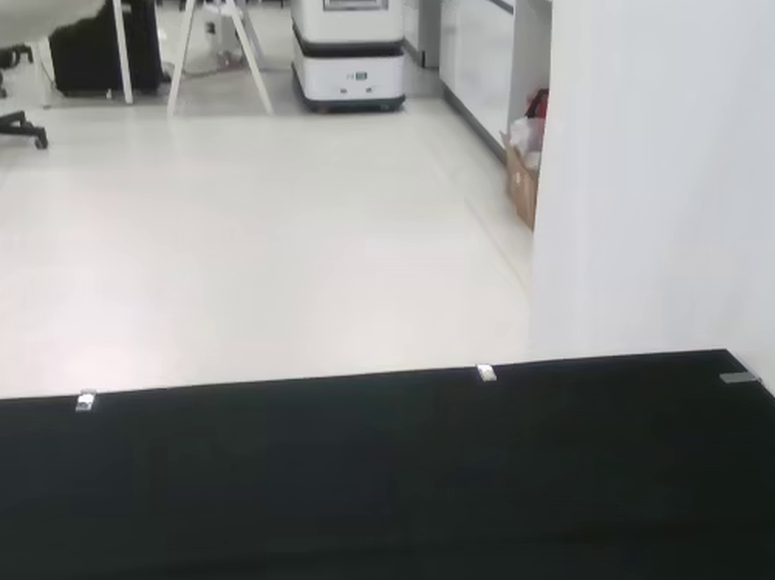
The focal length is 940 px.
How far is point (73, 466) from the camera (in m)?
1.025
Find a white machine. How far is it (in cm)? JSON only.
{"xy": [345, 31], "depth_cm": 449.4}
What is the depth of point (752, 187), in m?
1.161
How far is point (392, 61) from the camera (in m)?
4.653
